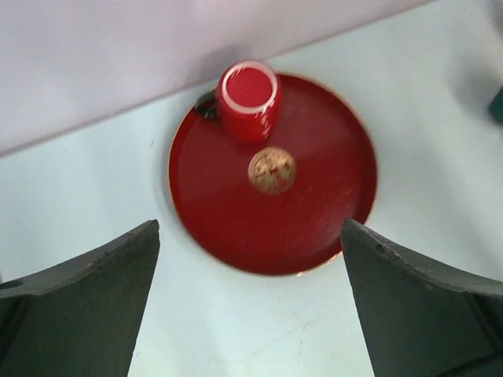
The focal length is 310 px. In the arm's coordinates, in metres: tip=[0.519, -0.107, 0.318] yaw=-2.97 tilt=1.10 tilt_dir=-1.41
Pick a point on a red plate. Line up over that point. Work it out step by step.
Red plate: at (280, 229)
Going straight down, the gripper lands at: (251, 249)
Error right in the image ≈ 0.042 m
Error up in the image ≈ 0.027 m
Image right, in the arm's axes = (cos(yaw), sin(yaw)) = (cos(-2.97), sin(-2.97)) = (-0.985, -0.171)
Image up, in the arm's axes = (-sin(yaw), cos(yaw)) = (0.171, -0.985)
Move = error right * image right + error up * image up = 0.042 * (-0.985, -0.171) + 0.027 * (0.171, -0.985) = (-0.037, -0.034) m
Target = tip + move = (0.519, -0.107) + (-0.037, -0.034) = (0.482, -0.141) m
Distance to move = sqrt((-0.037)^2 + (-0.034)^2) = 0.050 m
Lined up before the move (within 0.02 m)? 0.050 >= 0.02, so no
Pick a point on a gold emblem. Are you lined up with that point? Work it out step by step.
Gold emblem: at (271, 168)
Going straight down, the gripper lands at: (251, 249)
Error right in the image ≈ 0.031 m
Error up in the image ≈ 0.119 m
Image right, in the arm's axes = (cos(yaw), sin(yaw)) = (cos(-2.97), sin(-2.97)) = (-0.985, -0.171)
Image up, in the arm's axes = (-sin(yaw), cos(yaw)) = (0.171, -0.985)
Move = error right * image right + error up * image up = 0.031 * (-0.985, -0.171) + 0.119 * (0.171, -0.985) = (-0.010, -0.123) m
Target = tip + move = (0.519, -0.107) + (-0.010, -0.123) = (0.509, -0.230) m
Distance to move = sqrt((-0.010)^2 + (-0.123)^2) = 0.123 m
Lined up (within 0.02 m)? 0.123 >= 0.02, so no
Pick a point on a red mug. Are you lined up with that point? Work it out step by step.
Red mug: at (244, 102)
Going straight down, the gripper lands at: (251, 249)
Error right in the image ≈ -0.009 m
Error up in the image ≈ 0.178 m
Image right, in the arm's axes = (cos(yaw), sin(yaw)) = (cos(-2.97), sin(-2.97)) = (-0.985, -0.171)
Image up, in the arm's axes = (-sin(yaw), cos(yaw)) = (0.171, -0.985)
Move = error right * image right + error up * image up = -0.009 * (-0.985, -0.171) + 0.178 * (0.171, -0.985) = (0.039, -0.174) m
Target = tip + move = (0.519, -0.107) + (0.039, -0.174) = (0.558, -0.281) m
Distance to move = sqrt(0.039^2 + (-0.174)^2) = 0.178 m
Lined up (within 0.02 m)? 0.178 >= 0.02, so no
